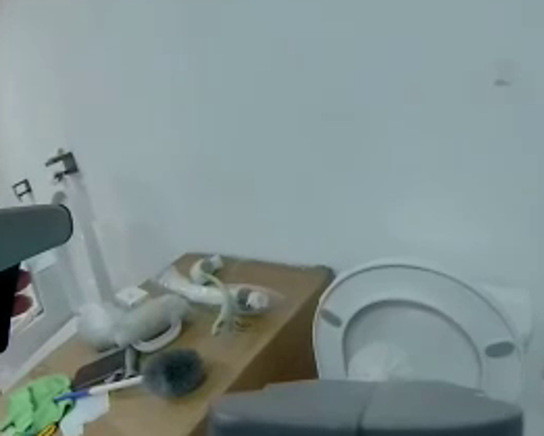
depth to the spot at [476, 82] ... 42 cm
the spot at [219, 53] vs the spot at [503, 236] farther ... the spot at [219, 53]
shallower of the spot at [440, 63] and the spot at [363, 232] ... the spot at [440, 63]
